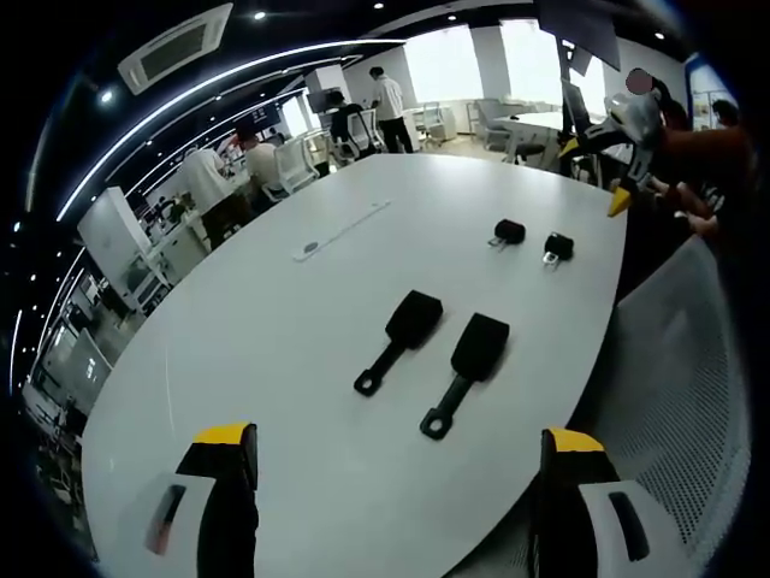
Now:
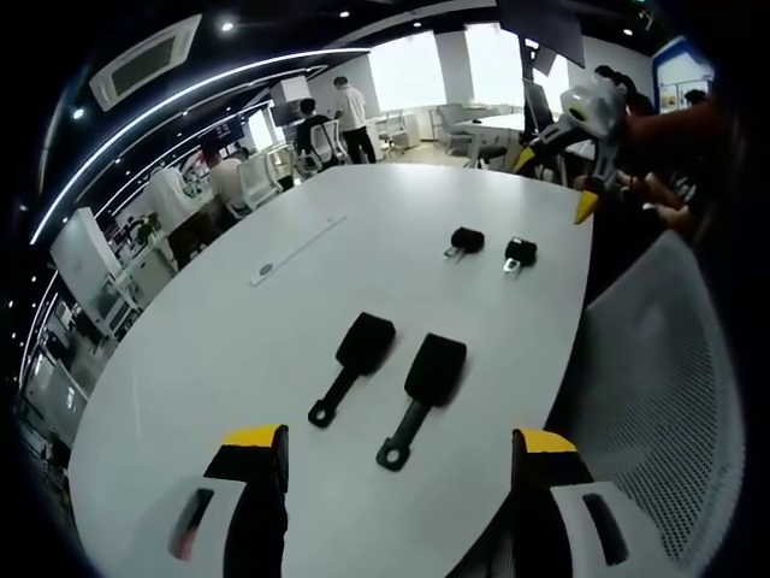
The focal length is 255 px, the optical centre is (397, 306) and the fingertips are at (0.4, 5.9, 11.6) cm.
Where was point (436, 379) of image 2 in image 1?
[479, 355]
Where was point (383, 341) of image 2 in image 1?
[430, 318]
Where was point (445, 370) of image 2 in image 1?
[489, 348]
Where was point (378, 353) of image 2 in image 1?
[425, 329]
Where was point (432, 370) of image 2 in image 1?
[477, 347]
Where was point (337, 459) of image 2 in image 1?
[380, 427]
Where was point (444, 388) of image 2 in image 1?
[487, 364]
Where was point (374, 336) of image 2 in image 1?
[423, 313]
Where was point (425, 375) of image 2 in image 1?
[470, 351]
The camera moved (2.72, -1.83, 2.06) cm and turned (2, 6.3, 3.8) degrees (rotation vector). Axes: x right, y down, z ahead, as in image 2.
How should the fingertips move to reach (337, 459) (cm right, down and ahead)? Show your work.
Same point in image 1: (380, 427)
Lens distortion: too large to triangulate
Estimated depth ≈ 24.2 cm
Right of the camera ≈ -6.7 cm
Down from the camera ≈ 16.9 cm
Offset = (right, down, depth) - fingertips = (-6.7, 16.9, 24.2) - (0.4, 5.9, 11.6) = (-7.1, 11.0, 12.6) cm
Would the fingertips close on that exact spot? no
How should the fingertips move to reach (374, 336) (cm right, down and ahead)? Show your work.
Same point in image 1: (423, 313)
Lens distortion: small
Without the rotation = (423, 313) rotated by (-2, -6.3, -3.8) degrees = (396, 321)
Disparity in x = 396 - 374 = 22 px
Pixels from centre = 396 - 397 = -1 px
Depth = (focal length * move right - pixels from centre * move ahead) / disparity = (255 * 2.72 - (-1) * 2.06) / 22 = (693.6 - (-2.06)) / 22 = 695.66 / 22 = 31.6 cm
Right of the camera = (x - centre x) * depth / focal length = (374 - 397) * 31.6 / 255 = -2.9 cm
Down from the camera = (y - centre y) * depth / focal length = (336 - 306) * 31.6 / 255 = 3.7 cm
Offset = (right, down, depth) - fingertips = (-2.9, 3.7, 31.6) - (0.4, 5.9, 11.6) = (-3.3, -2.2, 20.0) cm
Would the fingertips close on that exact spot? no
